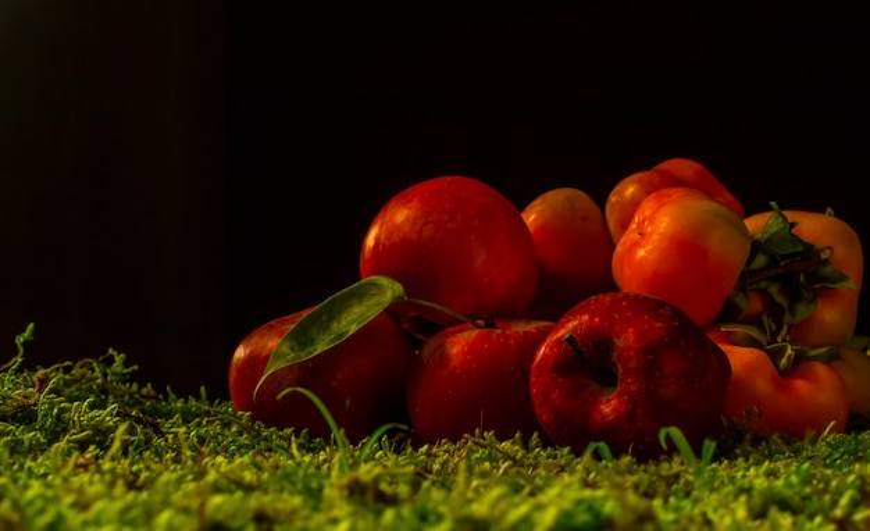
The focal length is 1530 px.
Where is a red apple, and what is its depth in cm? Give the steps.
Position in the image: (627, 376)
Edge pixels: (530, 376), (730, 376)
Span in the image = 730 - 530 = 200 px
Physical span: about 7.9 cm
Depth = focal length * physical span / span in the image = 1530 * 7.9 / 200 = 60.4 cm
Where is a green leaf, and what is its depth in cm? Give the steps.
Position in the image: (334, 321)
Edge pixels: (255, 391), (396, 281)
Span in the image = sqrt((396 - 255)^2 + (391 - 281)^2) = 179 px
Physical span: about 7.7 cm
Depth = focal length * physical span / span in the image = 1530 * 7.7 / 179 = 65.8 cm
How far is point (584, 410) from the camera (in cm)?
60.3
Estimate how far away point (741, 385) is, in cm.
65.2
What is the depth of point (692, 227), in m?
0.687
